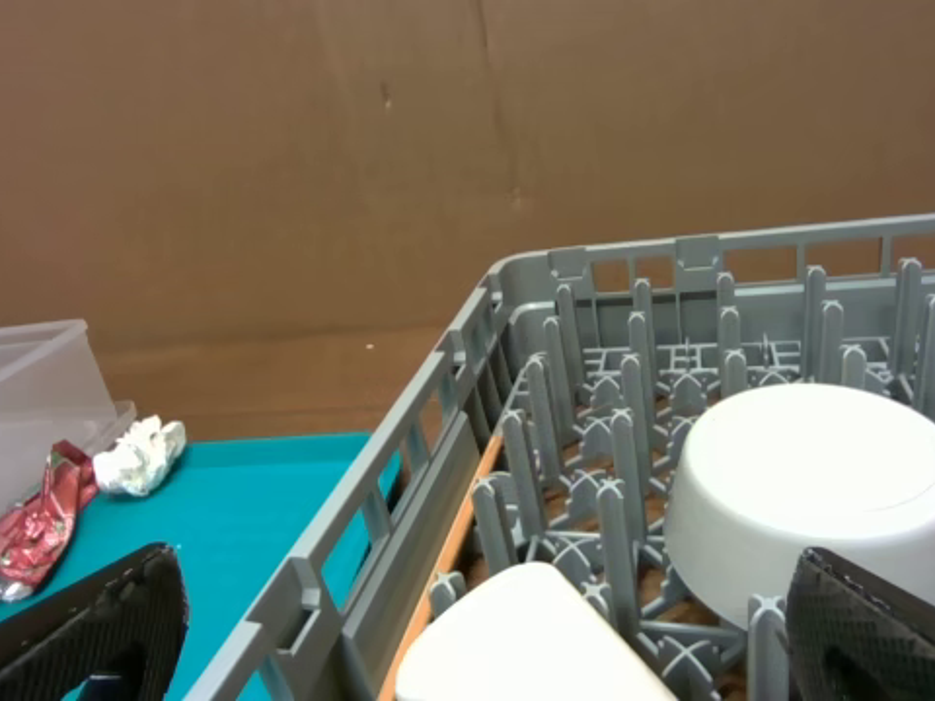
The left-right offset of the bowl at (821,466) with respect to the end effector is 12.2 cm to the right.
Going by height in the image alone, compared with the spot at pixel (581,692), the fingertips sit higher.
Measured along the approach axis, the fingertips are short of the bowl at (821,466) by 11.9 cm.
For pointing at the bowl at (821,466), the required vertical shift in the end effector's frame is down.
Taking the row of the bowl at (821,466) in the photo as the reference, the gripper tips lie below it.
